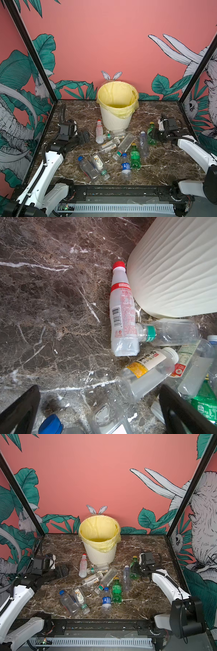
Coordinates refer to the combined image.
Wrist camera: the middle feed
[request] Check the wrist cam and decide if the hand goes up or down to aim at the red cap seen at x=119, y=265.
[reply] Direction: up.
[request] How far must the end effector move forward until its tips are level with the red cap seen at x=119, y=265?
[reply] Roughly 25.1 cm.
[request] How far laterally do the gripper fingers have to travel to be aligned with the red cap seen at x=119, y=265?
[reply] Just about 4.7 cm to the right.
